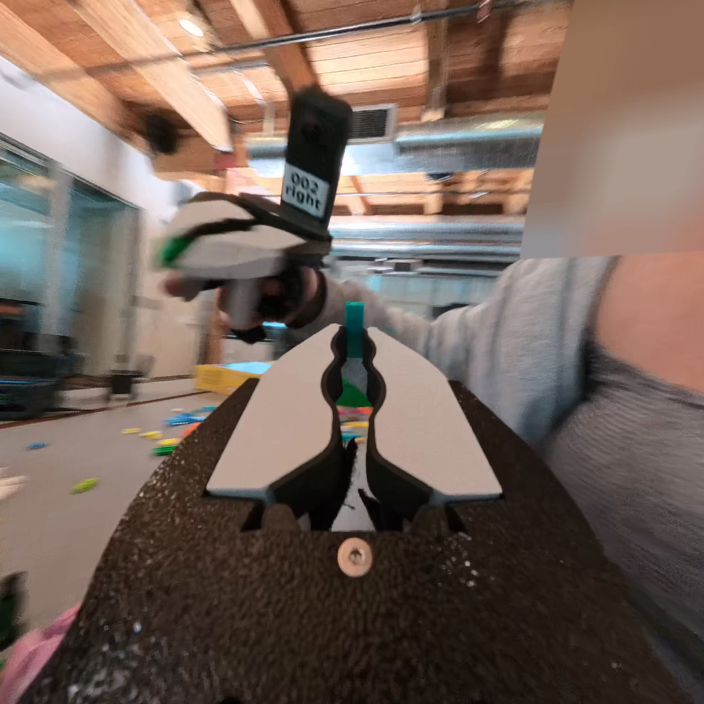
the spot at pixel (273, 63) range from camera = 241 centimeters
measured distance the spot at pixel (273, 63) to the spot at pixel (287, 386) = 337 centimeters
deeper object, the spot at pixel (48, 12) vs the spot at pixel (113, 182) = the spot at pixel (113, 182)
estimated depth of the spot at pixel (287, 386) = 9 centimeters
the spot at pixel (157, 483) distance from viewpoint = 6 centimeters
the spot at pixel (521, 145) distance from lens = 242 centimeters
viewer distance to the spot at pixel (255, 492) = 6 centimeters
